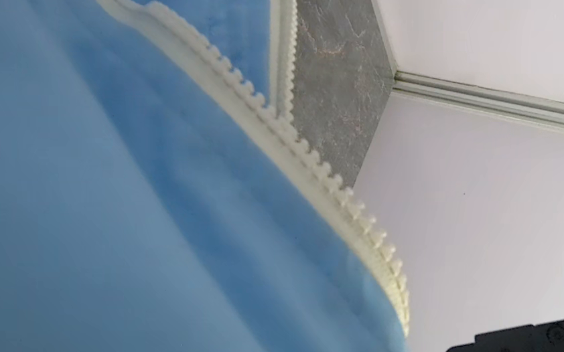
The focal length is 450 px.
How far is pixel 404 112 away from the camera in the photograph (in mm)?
892

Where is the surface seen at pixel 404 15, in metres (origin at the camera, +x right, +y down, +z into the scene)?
(0.217, -0.260, 0.777)

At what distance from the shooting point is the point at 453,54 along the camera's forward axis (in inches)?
31.21

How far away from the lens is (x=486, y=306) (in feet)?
2.280

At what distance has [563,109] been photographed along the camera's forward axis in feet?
2.411

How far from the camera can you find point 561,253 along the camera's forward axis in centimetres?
67.1

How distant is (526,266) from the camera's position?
689 millimetres

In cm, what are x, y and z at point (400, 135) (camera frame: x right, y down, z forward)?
(23.9, -7.5, 87.6)

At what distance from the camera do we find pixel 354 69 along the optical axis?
72.9cm

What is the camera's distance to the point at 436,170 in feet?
2.685

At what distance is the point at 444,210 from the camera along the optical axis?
78.3 cm
